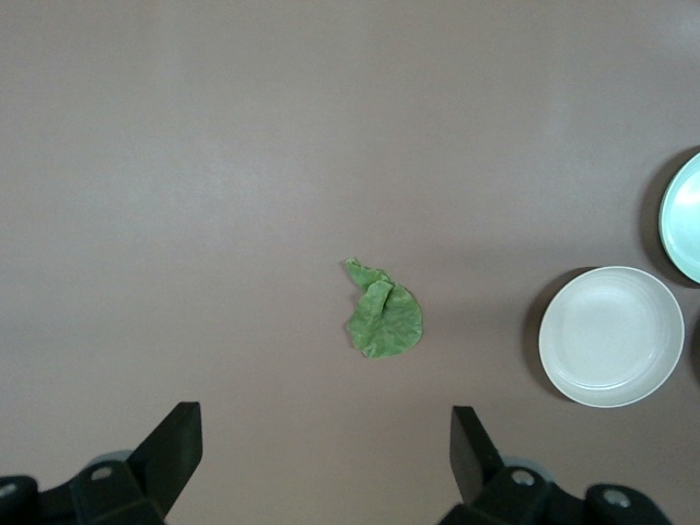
Q1. Check whether the distance from the camera to pixel (380,294) is below 87 cm.
A1. yep

Q2. Find the depth of pixel (637,444).
A2. 61.7 cm

Q3. How far is pixel (161,271) from where the picture was taken?
A3. 59.2 cm

Q4. From this vantage point, how far off is pixel (592,435)?
A4. 61.6 cm

Q5. Let me know the depth of pixel (528,109).
A5. 56.6 cm

Q6. From this vantage point, how far off is pixel (46,63)?
A6. 56.0 cm

Q7. what is distance of pixel (273,186) to the camera
A7. 57.8 cm

Q8. If I drew a straight line from pixel (46,63) to pixel (161,271), how long would it be?
A8. 31.2 cm

